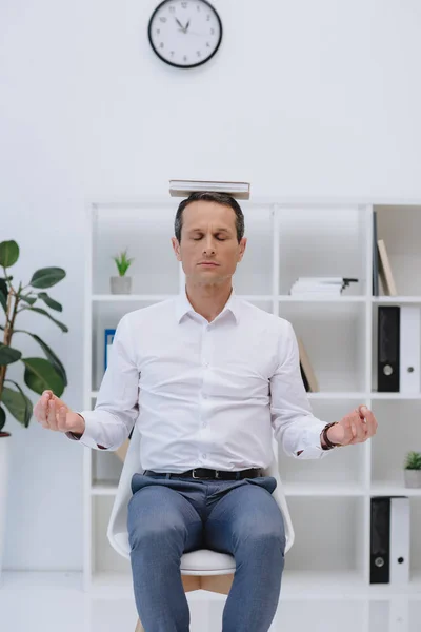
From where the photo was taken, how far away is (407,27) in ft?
12.0

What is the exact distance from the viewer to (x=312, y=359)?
12.0 ft

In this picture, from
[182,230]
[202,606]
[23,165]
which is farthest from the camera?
[23,165]

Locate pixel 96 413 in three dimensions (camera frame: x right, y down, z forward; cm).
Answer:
(-31, 26, 221)

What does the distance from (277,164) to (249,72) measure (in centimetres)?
44

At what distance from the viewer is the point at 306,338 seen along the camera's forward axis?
3646 mm

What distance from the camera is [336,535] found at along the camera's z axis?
143 inches

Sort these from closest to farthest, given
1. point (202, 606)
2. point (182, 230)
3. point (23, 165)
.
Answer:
point (182, 230) < point (202, 606) < point (23, 165)

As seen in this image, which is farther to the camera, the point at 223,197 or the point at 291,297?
the point at 291,297

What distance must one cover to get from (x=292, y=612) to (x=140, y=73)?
2.37m

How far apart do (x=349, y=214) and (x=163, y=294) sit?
91 cm

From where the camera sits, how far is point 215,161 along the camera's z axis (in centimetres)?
365

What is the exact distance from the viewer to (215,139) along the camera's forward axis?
3.65 meters

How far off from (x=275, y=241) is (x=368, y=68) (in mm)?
959

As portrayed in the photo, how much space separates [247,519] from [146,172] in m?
2.07

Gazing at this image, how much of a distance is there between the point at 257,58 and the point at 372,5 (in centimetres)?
57

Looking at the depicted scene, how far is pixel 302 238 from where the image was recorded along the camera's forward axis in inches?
144

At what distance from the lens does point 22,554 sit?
12.0 feet

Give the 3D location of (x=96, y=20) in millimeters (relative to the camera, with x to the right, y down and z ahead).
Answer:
(-513, -1327, 3664)

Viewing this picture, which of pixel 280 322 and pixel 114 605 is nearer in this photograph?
pixel 280 322

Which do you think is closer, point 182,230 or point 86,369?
point 182,230

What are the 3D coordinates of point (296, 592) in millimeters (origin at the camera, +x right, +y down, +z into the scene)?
(346, 1115, 3289)

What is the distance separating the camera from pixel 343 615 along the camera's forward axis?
302cm
